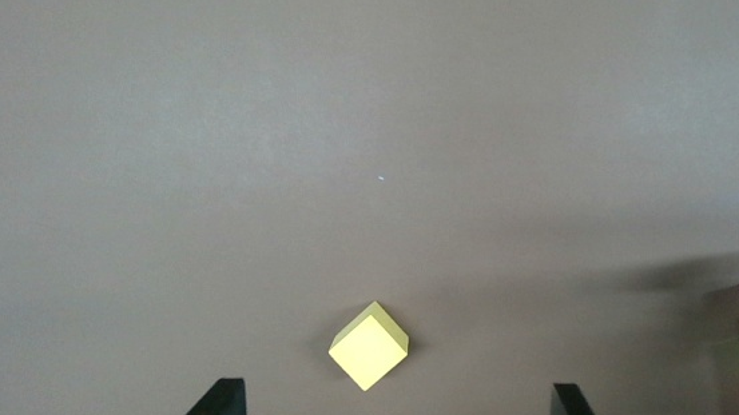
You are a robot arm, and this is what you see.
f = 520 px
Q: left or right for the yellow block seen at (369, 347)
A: left
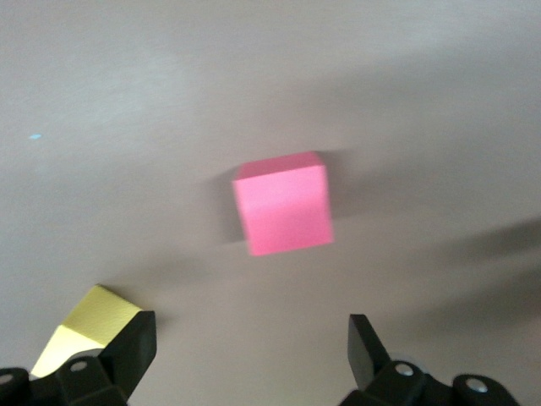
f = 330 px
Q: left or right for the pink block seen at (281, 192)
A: right
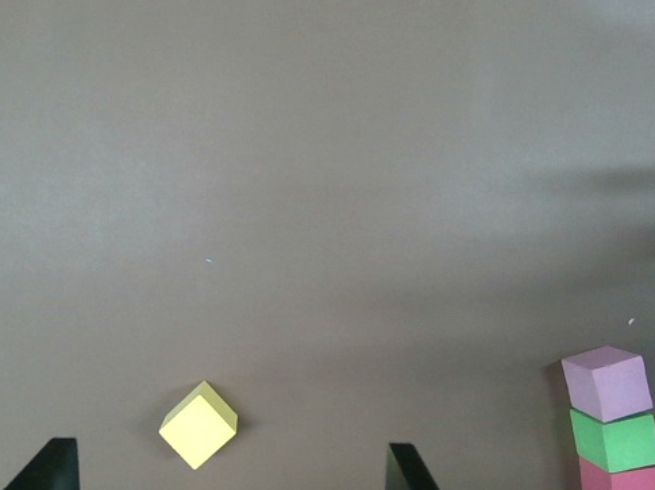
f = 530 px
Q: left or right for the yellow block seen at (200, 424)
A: left
